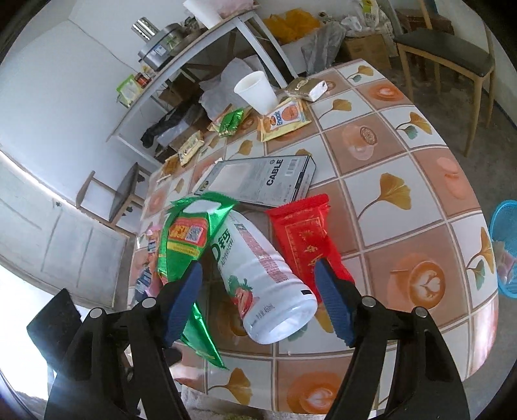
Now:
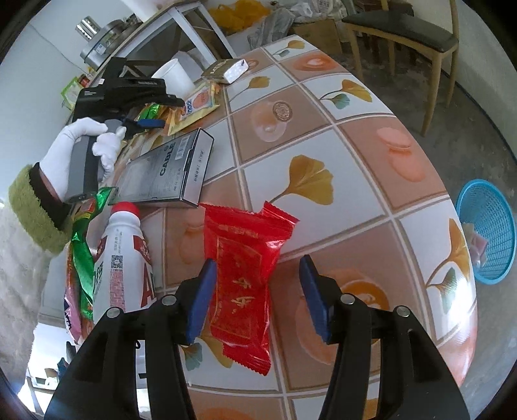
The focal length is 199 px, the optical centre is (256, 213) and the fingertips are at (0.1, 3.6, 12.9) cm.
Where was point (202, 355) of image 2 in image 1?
[307, 325]
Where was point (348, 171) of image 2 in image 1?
[419, 187]
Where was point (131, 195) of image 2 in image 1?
[232, 194]
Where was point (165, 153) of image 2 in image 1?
[271, 166]
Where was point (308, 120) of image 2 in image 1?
[389, 146]
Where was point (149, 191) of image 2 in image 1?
[253, 195]
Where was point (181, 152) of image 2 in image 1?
[291, 171]
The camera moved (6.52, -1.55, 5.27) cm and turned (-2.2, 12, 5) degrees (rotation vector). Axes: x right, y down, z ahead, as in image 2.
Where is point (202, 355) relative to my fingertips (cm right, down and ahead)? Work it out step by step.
In image 1: (307, 325)
Lens distortion: too large to triangulate
Estimated depth ≈ 12.6 cm
Right of the camera ≈ -4.4 cm
Down from the camera ≈ 11.4 cm
From the fingertips = (right, down, depth) - fingertips = (-4.4, 11.4, 12.6) - (0.1, 3.6, 12.9) = (-4.5, 7.8, -0.3) cm
Is that point where the fingertips would close? no
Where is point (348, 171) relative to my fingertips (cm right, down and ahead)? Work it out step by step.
In image 1: (419, 187)
Lens distortion: too large to triangulate
Estimated depth ≈ 13.8 cm
Right of the camera ≈ 7.0 cm
Down from the camera ≈ -3.2 cm
From the fingertips = (right, down, depth) - fingertips = (7.0, -3.2, 13.8) - (0.1, 3.6, 12.9) = (6.9, -6.8, 0.9) cm
Is that point where the fingertips would close? no
